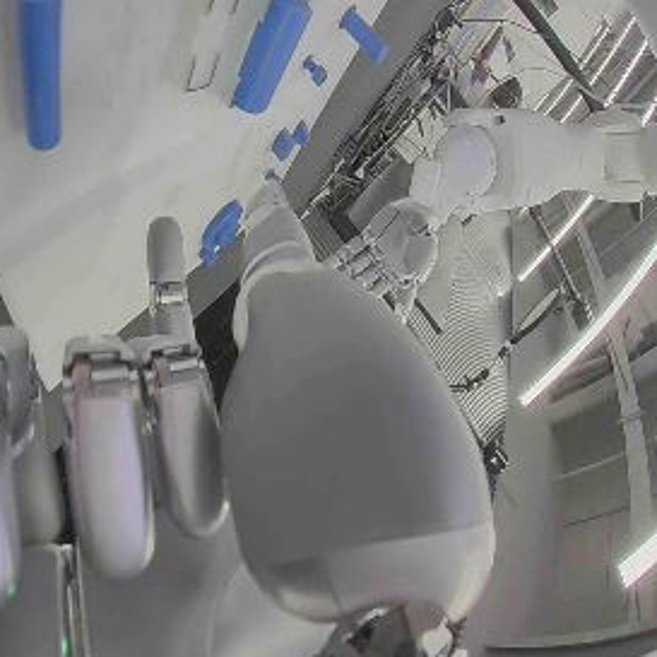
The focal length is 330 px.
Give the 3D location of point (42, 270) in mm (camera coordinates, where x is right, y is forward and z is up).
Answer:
(-162, 135, 25)

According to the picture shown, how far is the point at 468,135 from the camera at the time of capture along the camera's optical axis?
36.6 centimetres

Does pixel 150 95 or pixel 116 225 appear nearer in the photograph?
pixel 150 95

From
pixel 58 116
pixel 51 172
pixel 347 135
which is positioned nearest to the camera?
pixel 58 116

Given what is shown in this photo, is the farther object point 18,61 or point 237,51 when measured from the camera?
point 237,51

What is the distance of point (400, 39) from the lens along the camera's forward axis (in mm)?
458

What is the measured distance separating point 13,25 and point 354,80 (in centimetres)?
44.8

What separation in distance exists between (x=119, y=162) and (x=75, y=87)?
0.06 m

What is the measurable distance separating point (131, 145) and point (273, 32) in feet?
0.30

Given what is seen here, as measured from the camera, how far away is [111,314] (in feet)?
0.87

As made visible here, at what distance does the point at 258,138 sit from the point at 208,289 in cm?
43.8

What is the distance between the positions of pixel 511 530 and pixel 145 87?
2.85 metres

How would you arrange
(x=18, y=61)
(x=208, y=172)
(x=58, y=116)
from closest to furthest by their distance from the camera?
(x=18, y=61) < (x=58, y=116) < (x=208, y=172)

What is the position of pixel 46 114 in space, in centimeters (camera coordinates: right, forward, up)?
(-9.3, 7.2, 6.0)

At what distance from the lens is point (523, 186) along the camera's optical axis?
0.39 m

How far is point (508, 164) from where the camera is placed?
15.18 inches

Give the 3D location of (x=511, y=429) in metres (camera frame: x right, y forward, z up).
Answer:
(1.562, 2.553, -0.677)

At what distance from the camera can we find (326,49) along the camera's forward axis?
25.1cm

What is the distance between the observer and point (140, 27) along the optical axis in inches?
3.72

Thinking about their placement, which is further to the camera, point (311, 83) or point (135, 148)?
point (311, 83)

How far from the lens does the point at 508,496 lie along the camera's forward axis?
227.0 centimetres

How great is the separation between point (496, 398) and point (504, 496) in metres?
0.62

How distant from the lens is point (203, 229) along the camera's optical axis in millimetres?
338
